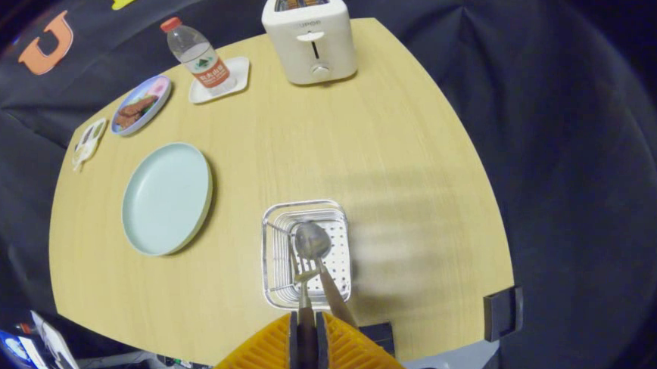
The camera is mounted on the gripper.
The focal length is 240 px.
Say the depth of the counter at x=395, y=159.
roughly 340 mm

Between the spot at x=245, y=147 and the tray at x=239, y=76, which is at greater depth?
the tray at x=239, y=76

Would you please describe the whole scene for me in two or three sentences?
A light wooden table stands against dark fabric, seen from above by a camera with an orange gripper at the bottom edge. On the table are a white toaster, a bottle with a red cap, a pale green plate, a smaller dish holding brown food, and a metal basket with utensils in or above it.

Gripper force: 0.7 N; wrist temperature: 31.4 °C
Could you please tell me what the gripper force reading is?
The gripper force reading is 0.7 N.

How much distance separates the camera from the plate at x=166, y=198?
roughly 353 mm

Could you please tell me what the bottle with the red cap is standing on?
The bottle is standing on a small white dish.

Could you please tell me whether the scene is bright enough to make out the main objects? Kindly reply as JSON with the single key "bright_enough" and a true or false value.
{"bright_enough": true}

The spot at x=449, y=268 — depth?
roughly 268 mm

